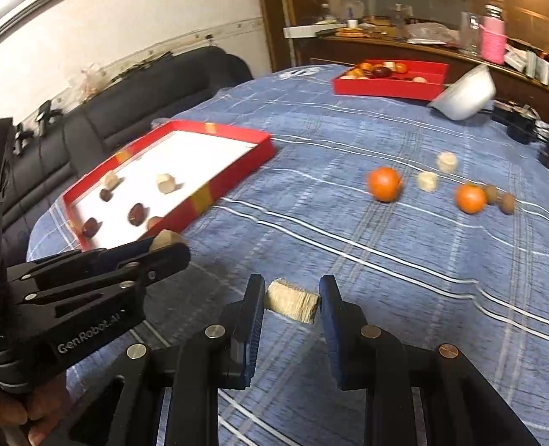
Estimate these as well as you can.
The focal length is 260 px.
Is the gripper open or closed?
Closed around a pale chunk

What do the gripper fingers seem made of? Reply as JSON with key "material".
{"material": "plastic"}

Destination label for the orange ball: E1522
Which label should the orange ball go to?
The orange ball should go to E1522.

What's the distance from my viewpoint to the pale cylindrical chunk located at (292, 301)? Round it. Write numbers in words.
four inches

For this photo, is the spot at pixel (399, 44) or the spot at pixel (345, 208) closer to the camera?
the spot at pixel (345, 208)

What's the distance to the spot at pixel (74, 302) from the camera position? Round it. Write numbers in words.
three inches

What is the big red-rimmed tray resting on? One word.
Table

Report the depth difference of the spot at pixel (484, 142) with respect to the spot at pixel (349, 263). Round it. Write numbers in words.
four inches

